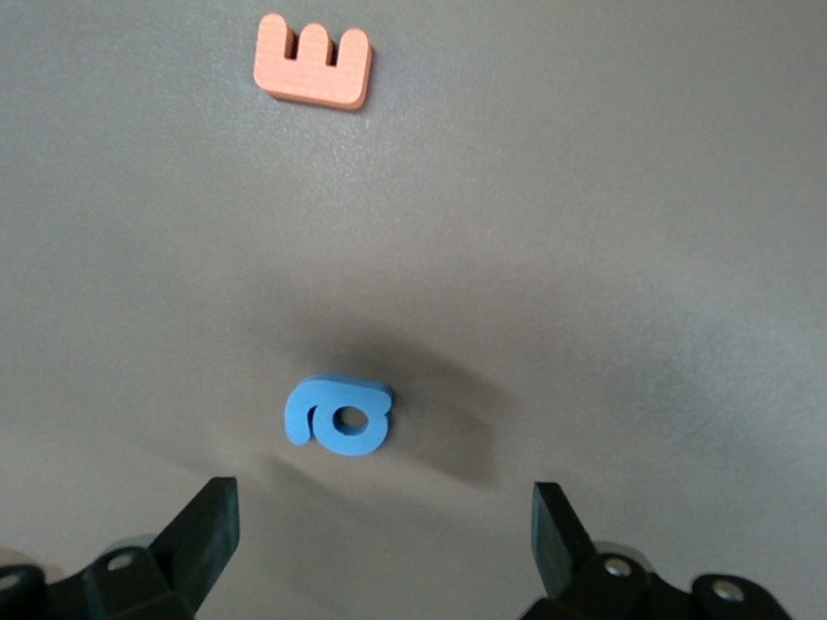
aim check on the flat blue letter located at (337, 415), tolerance 2 inches
Yes or no?

yes

